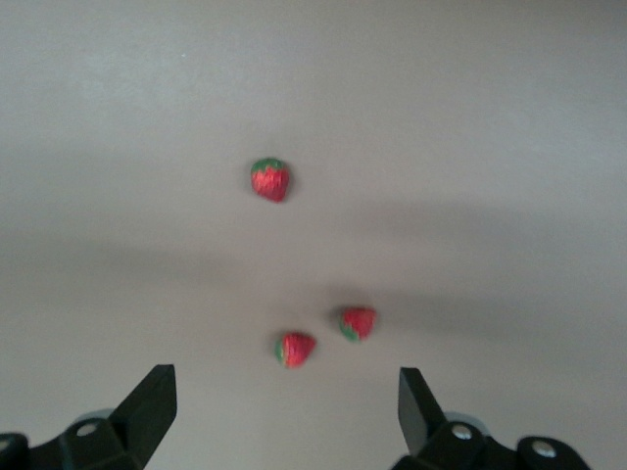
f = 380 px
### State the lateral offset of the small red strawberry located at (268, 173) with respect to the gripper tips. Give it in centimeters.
2.6 to the left

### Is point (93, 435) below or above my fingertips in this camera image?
below

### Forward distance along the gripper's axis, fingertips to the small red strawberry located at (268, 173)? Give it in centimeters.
16.0

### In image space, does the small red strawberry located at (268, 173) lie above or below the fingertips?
above

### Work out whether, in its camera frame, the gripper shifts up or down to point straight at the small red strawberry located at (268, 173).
up

